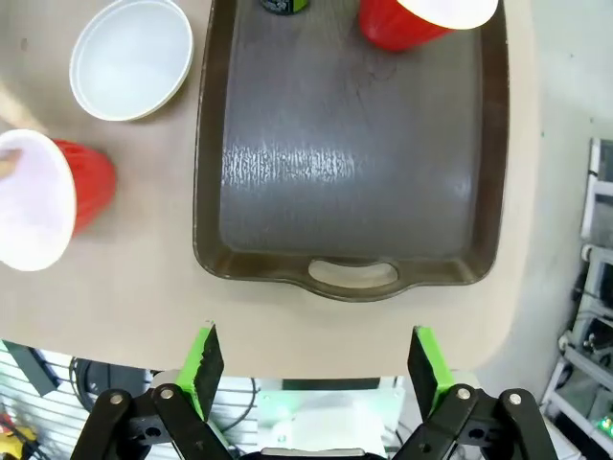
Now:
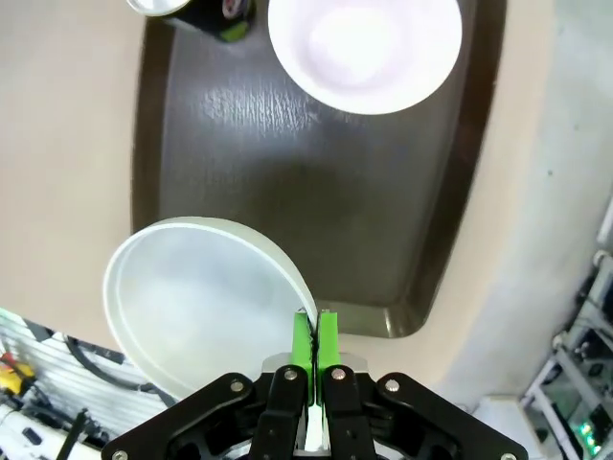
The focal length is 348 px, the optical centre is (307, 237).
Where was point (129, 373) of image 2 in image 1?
hidden
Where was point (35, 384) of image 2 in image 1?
[39, 449]
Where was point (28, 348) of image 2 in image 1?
[28, 407]
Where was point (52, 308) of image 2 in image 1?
[72, 326]
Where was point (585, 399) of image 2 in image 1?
[607, 386]
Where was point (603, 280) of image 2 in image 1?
[596, 271]
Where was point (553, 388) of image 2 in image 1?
[566, 390]
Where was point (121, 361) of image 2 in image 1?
hidden
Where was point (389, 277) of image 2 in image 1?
[453, 224]
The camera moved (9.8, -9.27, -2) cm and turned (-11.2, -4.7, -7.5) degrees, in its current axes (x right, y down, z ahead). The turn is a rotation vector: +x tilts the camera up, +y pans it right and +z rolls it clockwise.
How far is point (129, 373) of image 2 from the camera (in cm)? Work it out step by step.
In image 1: hidden, so can't triangulate
Depth ≈ 59.2 cm
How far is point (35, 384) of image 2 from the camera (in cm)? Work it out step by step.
In image 1: (39, 449)
Lens distortion: too large to triangulate
Depth ≈ 62.4 cm
